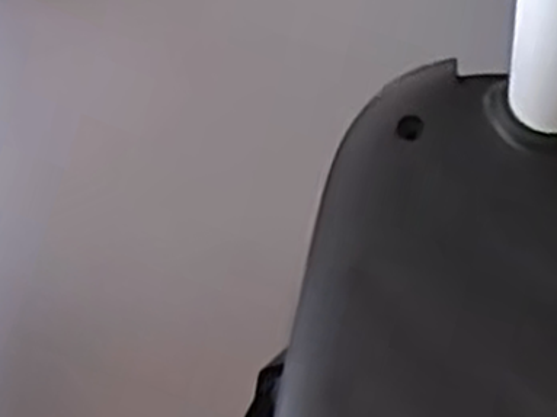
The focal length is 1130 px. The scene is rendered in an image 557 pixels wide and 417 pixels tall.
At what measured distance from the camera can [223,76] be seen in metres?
1.189

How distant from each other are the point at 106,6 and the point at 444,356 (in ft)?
2.096

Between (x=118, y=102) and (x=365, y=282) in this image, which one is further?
(x=118, y=102)

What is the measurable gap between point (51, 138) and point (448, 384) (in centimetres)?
62.0

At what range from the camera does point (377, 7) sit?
1.210 metres

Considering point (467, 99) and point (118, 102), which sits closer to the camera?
point (467, 99)

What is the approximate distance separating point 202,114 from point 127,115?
76mm

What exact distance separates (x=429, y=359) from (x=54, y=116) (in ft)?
2.013

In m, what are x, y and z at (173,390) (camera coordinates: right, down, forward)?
(-0.106, 0.184, 1.144)

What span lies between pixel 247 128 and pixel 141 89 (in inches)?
4.51

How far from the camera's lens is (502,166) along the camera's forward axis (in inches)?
25.90

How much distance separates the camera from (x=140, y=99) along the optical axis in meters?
1.167

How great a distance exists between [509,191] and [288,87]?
578 millimetres

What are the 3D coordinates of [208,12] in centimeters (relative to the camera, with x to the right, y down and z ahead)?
(-6.9, -19.7, 117.7)

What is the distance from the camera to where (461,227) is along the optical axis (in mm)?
642

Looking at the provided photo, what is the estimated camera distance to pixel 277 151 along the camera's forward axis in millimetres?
1210

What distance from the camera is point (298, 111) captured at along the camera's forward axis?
121.1cm

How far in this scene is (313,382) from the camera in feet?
2.030

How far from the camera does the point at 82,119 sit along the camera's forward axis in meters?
1.144

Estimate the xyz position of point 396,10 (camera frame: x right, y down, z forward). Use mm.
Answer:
(126, -209, 1215)
